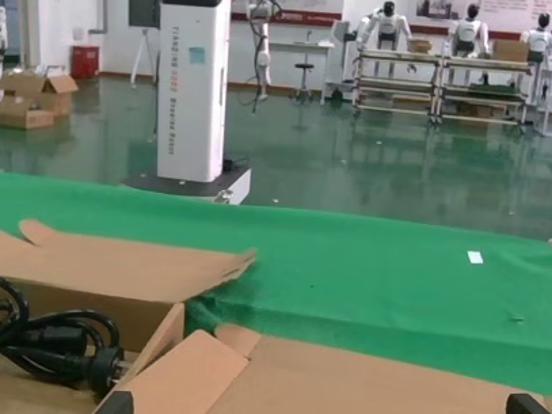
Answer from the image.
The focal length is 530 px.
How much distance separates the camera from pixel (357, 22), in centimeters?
Close to 625.9 centimeters.
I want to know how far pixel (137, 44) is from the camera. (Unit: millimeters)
I'd say 6863 millimeters.
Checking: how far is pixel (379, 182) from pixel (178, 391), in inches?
It's about 138.2 inches.
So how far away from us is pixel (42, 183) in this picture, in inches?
About 34.2 inches.
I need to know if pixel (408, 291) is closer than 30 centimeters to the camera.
no
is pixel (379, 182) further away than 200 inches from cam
no
